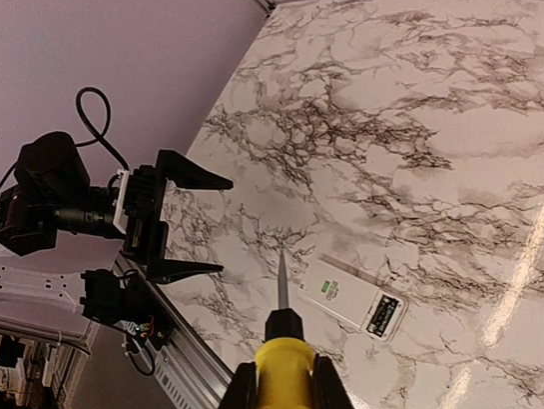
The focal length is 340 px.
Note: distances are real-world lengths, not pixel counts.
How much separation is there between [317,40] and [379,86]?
0.676 feet

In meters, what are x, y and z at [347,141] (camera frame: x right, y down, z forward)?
(0.110, -0.091, 0.488)

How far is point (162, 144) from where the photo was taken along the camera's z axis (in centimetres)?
77.8

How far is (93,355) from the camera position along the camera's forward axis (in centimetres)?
73.1

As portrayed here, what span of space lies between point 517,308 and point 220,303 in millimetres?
421

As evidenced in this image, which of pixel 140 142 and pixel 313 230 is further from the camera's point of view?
pixel 140 142

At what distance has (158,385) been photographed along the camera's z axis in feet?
1.813

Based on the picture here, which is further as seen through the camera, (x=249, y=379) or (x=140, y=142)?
(x=140, y=142)

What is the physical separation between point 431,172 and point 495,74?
0.552 ft

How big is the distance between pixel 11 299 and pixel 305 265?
1.591 ft

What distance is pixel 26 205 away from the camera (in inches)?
12.76

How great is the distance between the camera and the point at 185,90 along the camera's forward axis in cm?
77.6

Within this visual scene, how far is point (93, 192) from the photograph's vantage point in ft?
1.126

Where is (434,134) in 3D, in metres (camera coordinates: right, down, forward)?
(0.209, -0.090, 0.404)

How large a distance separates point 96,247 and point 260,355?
0.783 m

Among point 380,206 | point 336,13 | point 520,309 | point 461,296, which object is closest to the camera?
point 520,309

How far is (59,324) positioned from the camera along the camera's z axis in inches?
28.62

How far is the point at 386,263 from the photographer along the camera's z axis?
389mm

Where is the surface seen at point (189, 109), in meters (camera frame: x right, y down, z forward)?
(-0.200, -0.229, 0.796)

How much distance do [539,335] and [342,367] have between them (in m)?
0.226

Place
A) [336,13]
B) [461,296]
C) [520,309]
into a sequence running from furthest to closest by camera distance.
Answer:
[336,13]
[461,296]
[520,309]

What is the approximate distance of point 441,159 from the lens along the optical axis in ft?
1.268

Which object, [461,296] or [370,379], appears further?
[370,379]
